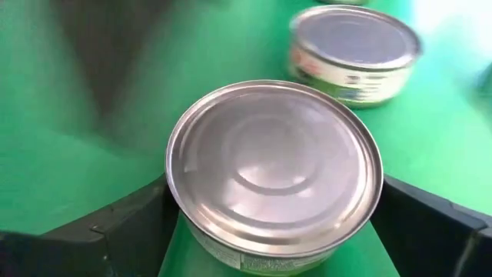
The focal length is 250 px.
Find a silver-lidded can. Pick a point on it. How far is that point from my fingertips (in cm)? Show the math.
Where the fingertips would meet: at (272, 182), depth ≈ 10.9 cm
Silver-lidded can: at (274, 166), depth ≈ 9.6 cm
Forward = object depth − fingertip depth = 9.6 − 10.9 = -1.3 cm
Right of the fingertips ≈ 0.0 cm
Down from the fingertips ≈ -0.8 cm
Distance = √(forward² + right² + down²) = √((-1.3)² + 0.0² + (-0.8)²) = 1.5 cm
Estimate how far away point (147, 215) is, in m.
0.077
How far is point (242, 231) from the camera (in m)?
0.081
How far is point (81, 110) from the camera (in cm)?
15.7
